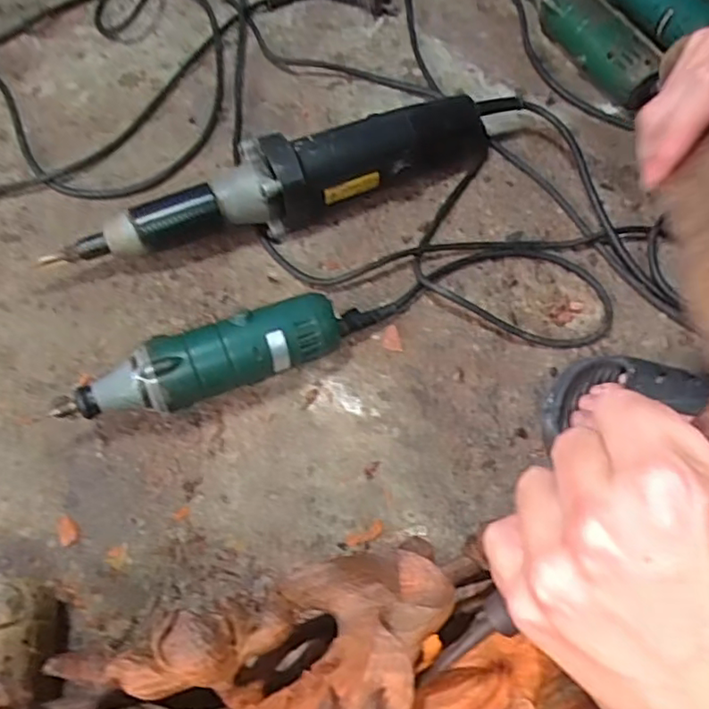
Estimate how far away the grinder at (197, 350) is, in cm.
46.1
